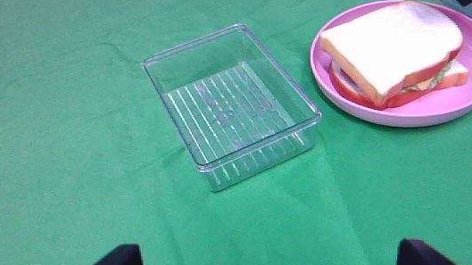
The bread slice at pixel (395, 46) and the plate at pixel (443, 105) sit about 83 mm from each other.
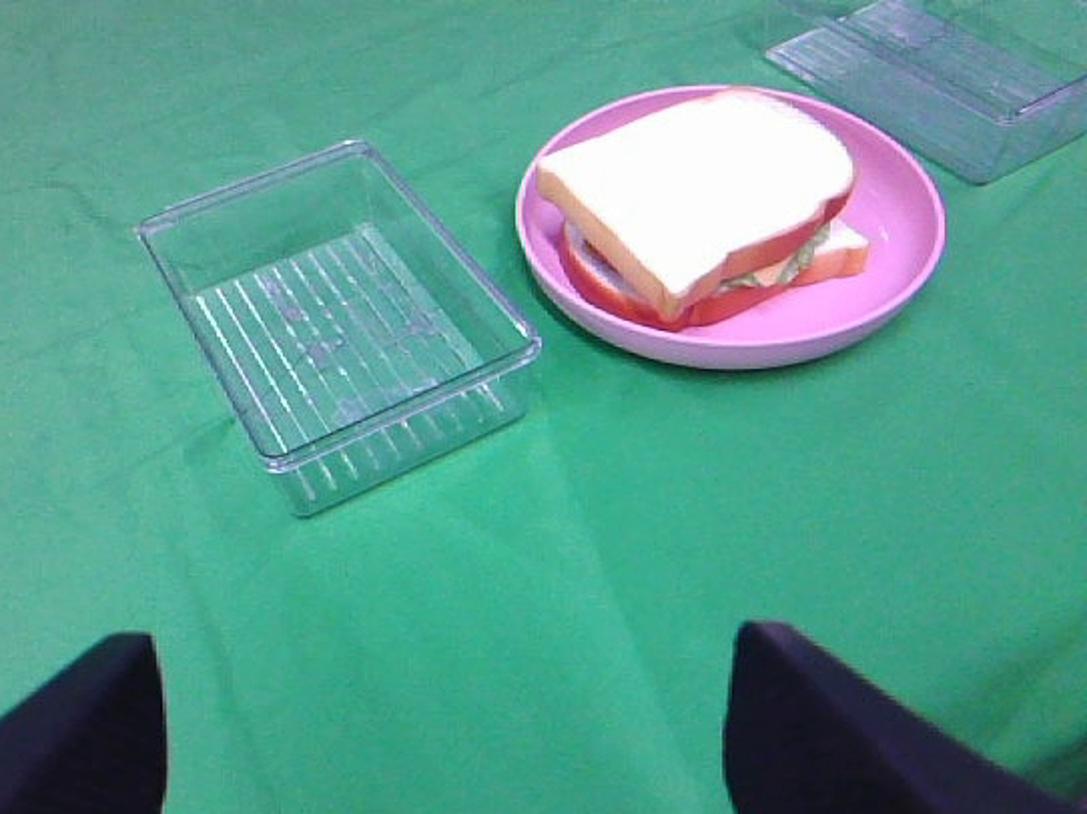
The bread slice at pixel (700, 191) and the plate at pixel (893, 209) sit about 112 mm from each other.
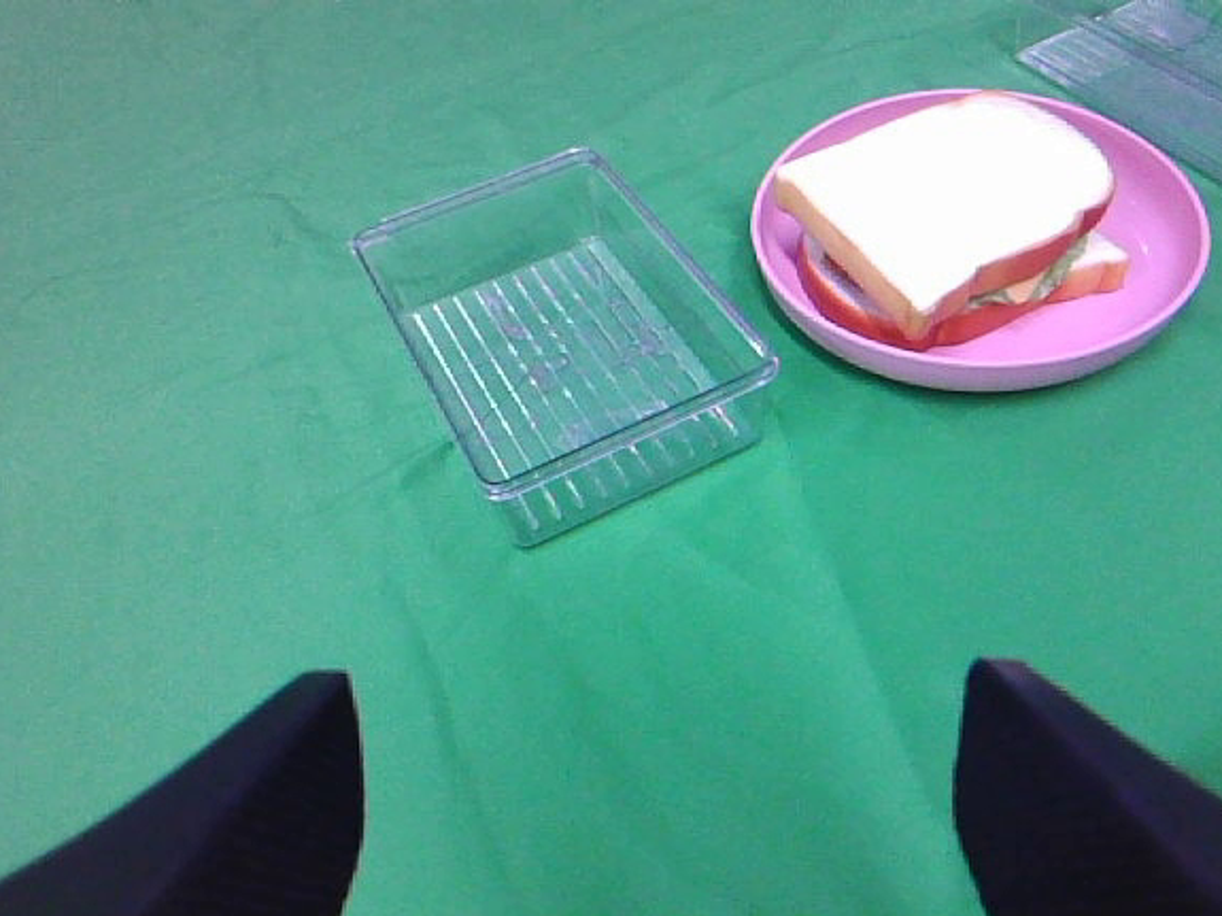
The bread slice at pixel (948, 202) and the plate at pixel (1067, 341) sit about 84 mm from each other.
